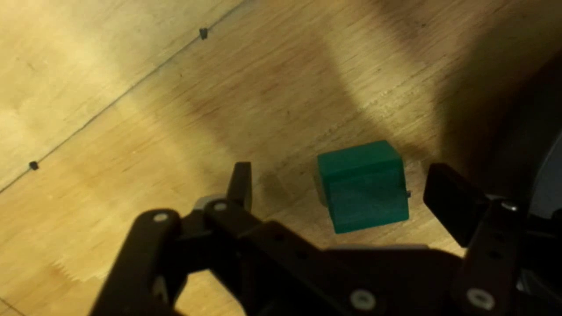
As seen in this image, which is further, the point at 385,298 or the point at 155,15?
the point at 155,15

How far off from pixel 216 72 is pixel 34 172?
0.13 m

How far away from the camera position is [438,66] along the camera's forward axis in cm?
16.4

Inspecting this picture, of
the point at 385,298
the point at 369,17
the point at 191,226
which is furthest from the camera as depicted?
the point at 369,17

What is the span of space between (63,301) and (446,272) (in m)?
0.25

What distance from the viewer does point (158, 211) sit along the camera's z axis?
0.346 feet

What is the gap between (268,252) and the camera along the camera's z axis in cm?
8.4

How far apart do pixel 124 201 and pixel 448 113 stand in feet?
0.64

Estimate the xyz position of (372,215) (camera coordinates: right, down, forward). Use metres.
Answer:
(0.044, 0.028, 0.159)

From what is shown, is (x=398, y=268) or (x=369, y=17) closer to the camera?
(x=398, y=268)

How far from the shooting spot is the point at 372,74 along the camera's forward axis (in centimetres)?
16.7

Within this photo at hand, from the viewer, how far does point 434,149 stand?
17.9cm

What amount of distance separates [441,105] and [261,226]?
127mm

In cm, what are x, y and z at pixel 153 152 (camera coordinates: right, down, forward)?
(-7.4, -0.4, 18.6)

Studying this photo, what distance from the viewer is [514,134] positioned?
0.471ft

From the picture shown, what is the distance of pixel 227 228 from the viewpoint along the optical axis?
101 millimetres

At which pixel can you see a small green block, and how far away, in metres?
(364,188), 0.155 metres

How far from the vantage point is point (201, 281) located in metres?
0.22
